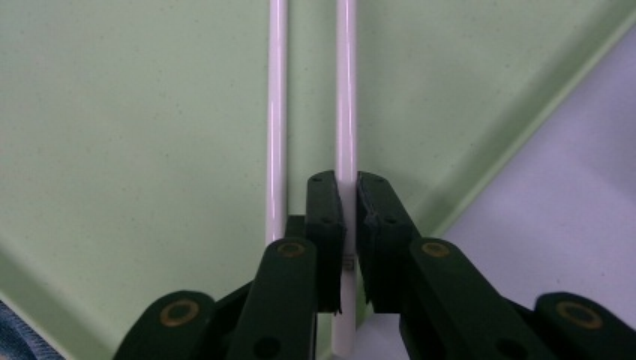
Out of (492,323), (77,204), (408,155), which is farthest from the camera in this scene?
(77,204)

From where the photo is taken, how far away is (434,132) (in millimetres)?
109

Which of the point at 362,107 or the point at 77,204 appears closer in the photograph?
the point at 362,107

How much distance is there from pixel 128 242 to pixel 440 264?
119mm

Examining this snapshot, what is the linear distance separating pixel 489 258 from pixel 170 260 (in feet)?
0.39

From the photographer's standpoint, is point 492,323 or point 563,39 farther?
point 563,39

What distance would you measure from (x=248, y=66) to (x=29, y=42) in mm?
93

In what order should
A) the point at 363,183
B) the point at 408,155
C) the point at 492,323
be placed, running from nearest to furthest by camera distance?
the point at 492,323 < the point at 363,183 < the point at 408,155

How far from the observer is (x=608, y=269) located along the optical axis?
106mm

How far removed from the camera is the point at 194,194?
12.4 centimetres

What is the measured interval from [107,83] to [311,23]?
83mm

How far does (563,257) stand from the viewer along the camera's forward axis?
0.355 feet

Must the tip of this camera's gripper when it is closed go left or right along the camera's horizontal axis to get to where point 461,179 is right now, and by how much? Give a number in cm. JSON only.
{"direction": "right", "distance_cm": 3.8}

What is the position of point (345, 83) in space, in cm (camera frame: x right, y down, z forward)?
(0.8, -2.9, 9.7)

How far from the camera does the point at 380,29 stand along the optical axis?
0.11 m

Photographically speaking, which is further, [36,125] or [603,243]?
[36,125]

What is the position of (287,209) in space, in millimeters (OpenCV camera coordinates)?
(-11, 11, 120)

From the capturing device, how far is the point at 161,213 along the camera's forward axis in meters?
0.13

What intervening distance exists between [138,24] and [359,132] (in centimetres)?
9.3

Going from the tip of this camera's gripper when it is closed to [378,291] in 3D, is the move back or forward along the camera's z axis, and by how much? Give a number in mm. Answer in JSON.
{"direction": "back", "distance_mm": 34}

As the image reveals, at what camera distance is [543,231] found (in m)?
0.11

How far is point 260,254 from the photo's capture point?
122 millimetres

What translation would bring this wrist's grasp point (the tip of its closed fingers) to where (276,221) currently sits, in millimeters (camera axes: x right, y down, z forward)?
(-24, 9, 7)

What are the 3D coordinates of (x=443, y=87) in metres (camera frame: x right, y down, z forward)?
(0.041, -0.030, 0.107)

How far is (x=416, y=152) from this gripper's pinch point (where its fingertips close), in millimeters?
29

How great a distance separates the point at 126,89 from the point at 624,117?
17.4 centimetres

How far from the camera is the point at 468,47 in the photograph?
0.10 meters
